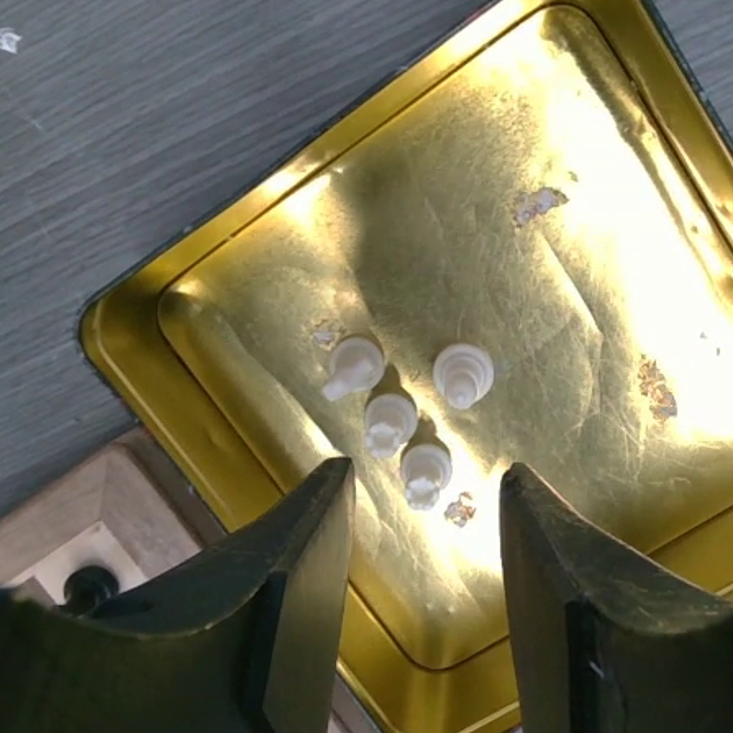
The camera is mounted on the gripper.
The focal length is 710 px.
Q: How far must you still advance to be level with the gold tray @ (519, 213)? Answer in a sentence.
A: Looking down the gripper's axis, the fingertips are behind the gold tray by 10.5cm.
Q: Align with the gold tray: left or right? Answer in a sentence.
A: Compared with the jaws, the gold tray is off to the right.
